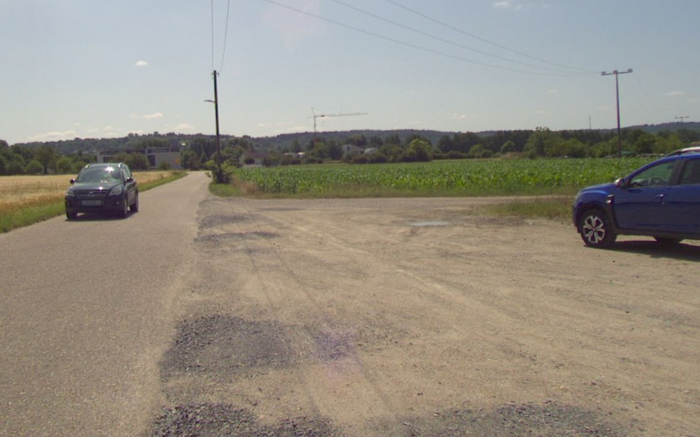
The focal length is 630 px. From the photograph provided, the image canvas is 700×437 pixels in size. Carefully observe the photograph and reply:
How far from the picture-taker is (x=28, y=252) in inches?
427

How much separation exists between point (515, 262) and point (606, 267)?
1.15 metres

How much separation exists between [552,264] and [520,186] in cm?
1716

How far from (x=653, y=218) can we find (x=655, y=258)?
0.97m

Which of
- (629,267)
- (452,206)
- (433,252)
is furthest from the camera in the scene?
(452,206)

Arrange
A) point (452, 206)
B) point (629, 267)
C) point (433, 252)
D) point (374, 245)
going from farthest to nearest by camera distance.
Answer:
1. point (452, 206)
2. point (374, 245)
3. point (433, 252)
4. point (629, 267)

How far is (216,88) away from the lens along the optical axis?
1768 inches

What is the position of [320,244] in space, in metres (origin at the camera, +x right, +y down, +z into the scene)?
(-0.61, 0.48, 12.48)

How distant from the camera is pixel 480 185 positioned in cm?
2812

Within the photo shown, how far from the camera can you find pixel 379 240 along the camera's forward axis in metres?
13.1

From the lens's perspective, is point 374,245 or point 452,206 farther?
point 452,206

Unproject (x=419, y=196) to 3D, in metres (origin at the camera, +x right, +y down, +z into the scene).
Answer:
(2.62, -0.86, 25.64)

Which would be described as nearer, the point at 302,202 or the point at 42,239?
the point at 42,239

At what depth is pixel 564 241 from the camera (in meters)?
12.7

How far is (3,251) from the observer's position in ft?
35.5

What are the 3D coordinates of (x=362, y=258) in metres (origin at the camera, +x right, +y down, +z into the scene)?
(0.17, 0.62, 10.67)

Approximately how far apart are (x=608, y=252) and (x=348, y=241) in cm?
452

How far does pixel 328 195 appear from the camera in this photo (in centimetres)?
2662

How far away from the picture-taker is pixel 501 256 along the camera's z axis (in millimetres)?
10653

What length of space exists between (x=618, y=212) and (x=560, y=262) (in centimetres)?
241

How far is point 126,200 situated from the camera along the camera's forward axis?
1875 cm

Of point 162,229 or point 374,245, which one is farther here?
point 162,229

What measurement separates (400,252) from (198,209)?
12.7 meters
